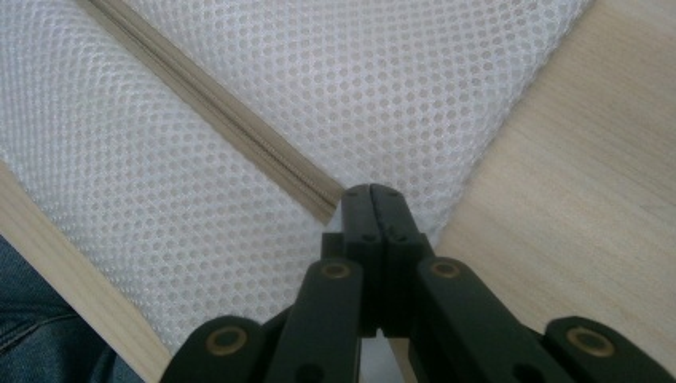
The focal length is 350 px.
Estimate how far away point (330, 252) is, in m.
0.08
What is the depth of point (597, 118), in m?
0.11
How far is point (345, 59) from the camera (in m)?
0.12
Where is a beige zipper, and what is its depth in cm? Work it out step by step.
Position in the image: (254, 139)
Opposite edges: (200, 114), (222, 88)
Apparent span = sqrt((222 - 200)^2 + (114 - 88)^2) = 34 px
Real span ≈ 1.2 cm
Distance = focal length * real span / apparent span = 350 * 1.2 / 34 = 12.4 cm
